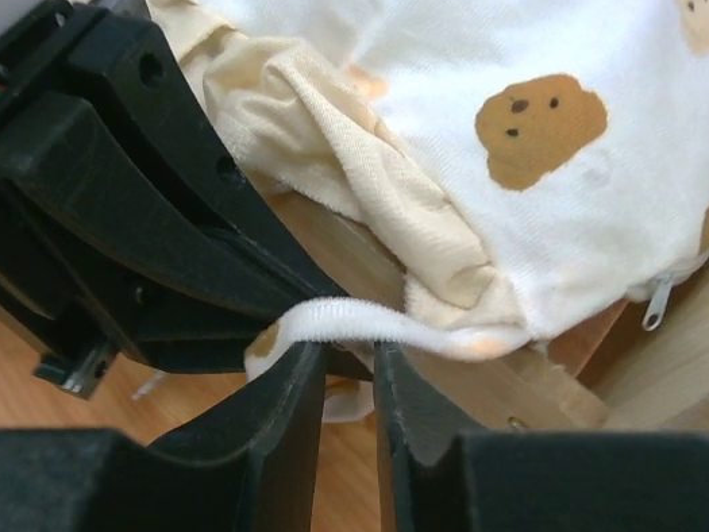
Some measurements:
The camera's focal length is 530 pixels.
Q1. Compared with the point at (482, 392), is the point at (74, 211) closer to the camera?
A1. yes

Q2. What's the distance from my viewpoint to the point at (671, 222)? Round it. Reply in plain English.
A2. 0.16 m, roughly.

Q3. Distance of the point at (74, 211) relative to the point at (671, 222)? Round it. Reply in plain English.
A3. That's roughly 0.16 m.

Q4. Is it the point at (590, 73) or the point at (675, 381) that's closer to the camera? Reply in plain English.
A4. Pretty sure it's the point at (675, 381).

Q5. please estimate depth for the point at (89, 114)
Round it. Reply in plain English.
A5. Close to 0.11 m.

